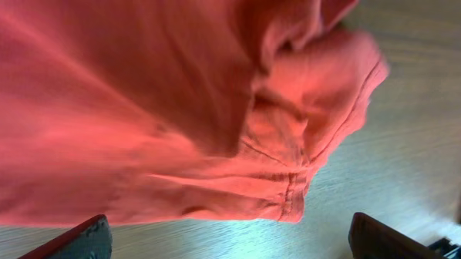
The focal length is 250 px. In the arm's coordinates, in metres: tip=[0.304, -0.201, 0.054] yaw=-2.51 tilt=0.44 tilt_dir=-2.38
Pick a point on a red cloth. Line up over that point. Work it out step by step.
Red cloth: pixel (175, 106)
Where the gripper would land: (184, 158)
Error right in the image ≈ -0.004 m
Error up in the image ≈ 0.032 m
Image right, in the arm's axes = (cos(yaw), sin(yaw)) = (cos(-2.51), sin(-2.51)) = (-0.807, -0.590)
Image up, in the arm's axes = (-sin(yaw), cos(yaw)) = (0.590, -0.807)
Move = error right × image right + error up × image up = -0.004 × (-0.807, -0.590) + 0.032 × (0.590, -0.807) = (0.022, -0.023) m
Target = tip + move = (0.304, -0.201) + (0.022, -0.023) = (0.326, -0.224) m
Distance to move = √(0.022² + (-0.023)²) = 0.032 m
Lined up before moving (within 0.02 m)? 0.032 ≥ 0.02, so no
